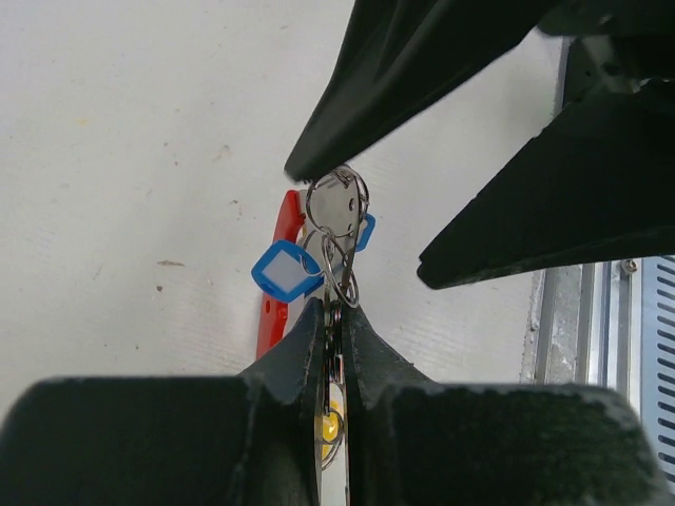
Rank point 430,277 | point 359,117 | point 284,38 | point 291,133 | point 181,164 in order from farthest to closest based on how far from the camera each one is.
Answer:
point 284,38, point 291,133, point 181,164, point 430,277, point 359,117

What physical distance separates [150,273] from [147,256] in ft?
0.04

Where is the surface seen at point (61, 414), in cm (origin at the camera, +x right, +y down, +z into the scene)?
(-2.2, 1.2, 3.2)

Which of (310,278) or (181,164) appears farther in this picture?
(181,164)

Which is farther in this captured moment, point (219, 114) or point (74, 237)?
point (219, 114)

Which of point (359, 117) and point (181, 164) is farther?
point (181, 164)

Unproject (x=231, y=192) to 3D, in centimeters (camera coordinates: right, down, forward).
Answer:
(-7.1, -4.3, 27.4)

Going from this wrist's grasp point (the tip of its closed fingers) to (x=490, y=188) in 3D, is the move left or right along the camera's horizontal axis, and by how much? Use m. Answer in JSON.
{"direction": "right", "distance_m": 0.050}

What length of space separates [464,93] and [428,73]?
30.0 cm

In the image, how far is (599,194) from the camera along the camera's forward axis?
10.7 cm

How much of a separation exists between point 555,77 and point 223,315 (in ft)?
1.17

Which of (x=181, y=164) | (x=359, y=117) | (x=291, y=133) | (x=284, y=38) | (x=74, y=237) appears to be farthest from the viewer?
(x=284, y=38)

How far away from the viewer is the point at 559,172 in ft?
0.39

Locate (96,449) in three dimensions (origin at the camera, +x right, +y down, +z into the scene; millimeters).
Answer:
(-18, 14, 31)

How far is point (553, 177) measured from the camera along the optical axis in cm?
12.0

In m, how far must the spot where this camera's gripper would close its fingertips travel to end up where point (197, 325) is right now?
0.12

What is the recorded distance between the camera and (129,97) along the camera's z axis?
28.5cm

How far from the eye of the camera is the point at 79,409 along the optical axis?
0.106 ft

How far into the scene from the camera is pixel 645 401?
33 mm

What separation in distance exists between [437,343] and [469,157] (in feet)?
0.49

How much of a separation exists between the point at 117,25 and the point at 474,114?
0.932ft

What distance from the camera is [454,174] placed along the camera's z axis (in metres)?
0.31

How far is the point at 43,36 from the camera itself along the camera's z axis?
11.42 inches

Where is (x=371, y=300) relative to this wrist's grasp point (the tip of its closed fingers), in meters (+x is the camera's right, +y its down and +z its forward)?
(0.022, 0.010, 0.116)

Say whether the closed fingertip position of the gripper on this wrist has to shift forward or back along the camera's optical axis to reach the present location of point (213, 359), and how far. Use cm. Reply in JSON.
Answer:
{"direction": "forward", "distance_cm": 8.6}

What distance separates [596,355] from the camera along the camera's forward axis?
0.28 m

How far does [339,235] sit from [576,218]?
7.0cm
